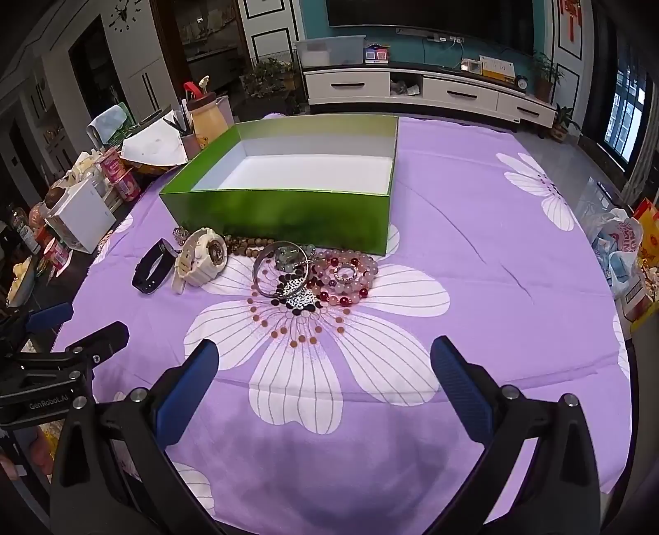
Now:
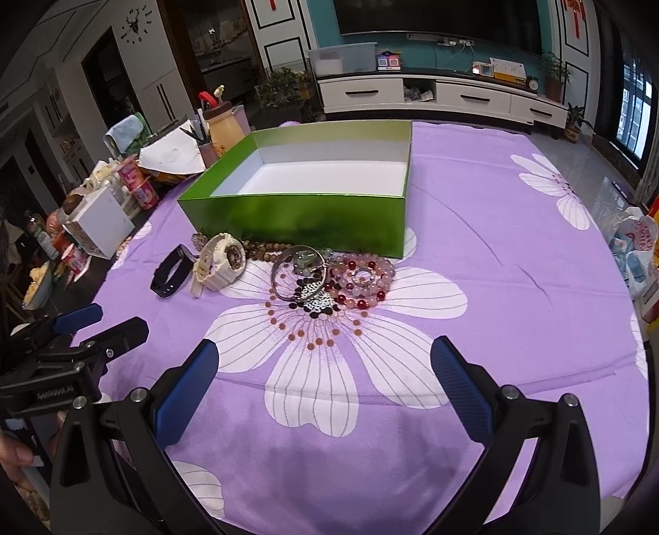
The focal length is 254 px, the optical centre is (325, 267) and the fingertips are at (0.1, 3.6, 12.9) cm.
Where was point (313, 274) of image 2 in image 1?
[296, 270]
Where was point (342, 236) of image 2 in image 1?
[324, 231]
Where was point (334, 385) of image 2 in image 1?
[317, 382]
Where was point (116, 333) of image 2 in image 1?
[100, 339]
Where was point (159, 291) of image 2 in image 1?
[141, 287]
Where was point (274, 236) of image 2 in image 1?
[257, 231]
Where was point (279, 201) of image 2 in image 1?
[262, 196]
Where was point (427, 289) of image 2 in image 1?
[410, 286]
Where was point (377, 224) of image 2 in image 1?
[360, 220]
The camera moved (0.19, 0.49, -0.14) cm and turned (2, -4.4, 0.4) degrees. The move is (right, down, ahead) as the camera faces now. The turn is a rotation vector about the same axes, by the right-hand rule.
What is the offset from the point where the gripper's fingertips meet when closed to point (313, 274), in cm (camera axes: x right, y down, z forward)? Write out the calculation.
In image 1: (296, 270)
Lens distortion: small
Corrected for the turn = (296, 270) rotated by (-2, 4.4, -0.4) degrees = (316, 279)
Parallax in y = 279 - 274 = 5 px, too small to triangulate
Depth by eye ~ 25.6 cm
Right of the camera = (x - centre x) * depth / focal length = (313 - 325) * 25.6 / 254 = -1.2 cm
Down from the camera = (y - centre y) * depth / focal length = (274 - 267) * 25.6 / 254 = 0.7 cm
Offset = (right, down, depth) - fingertips = (-1.2, 0.7, 25.6) - (0.1, 3.6, 12.9) = (-1.3, -2.9, 12.7) cm
Between the fingers? no
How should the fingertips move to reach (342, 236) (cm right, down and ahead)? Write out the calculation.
In image 1: (324, 231)
Lens distortion: small
Corrected for the turn = (324, 231) rotated by (-2, 4.4, -0.4) degrees = (343, 240)
Parallax in y = 240 - 236 = 4 px, too small to triangulate
Depth by eye ~ 24.6 cm
Right of the camera = (x - centre x) * depth / focal length = (342 - 325) * 24.6 / 254 = 1.6 cm
Down from the camera = (y - centre y) * depth / focal length = (236 - 267) * 24.6 / 254 = -3.0 cm
Offset = (right, down, depth) - fingertips = (1.6, -3.0, 24.6) - (0.1, 3.6, 12.9) = (1.5, -6.6, 11.7) cm
Between the fingers? no
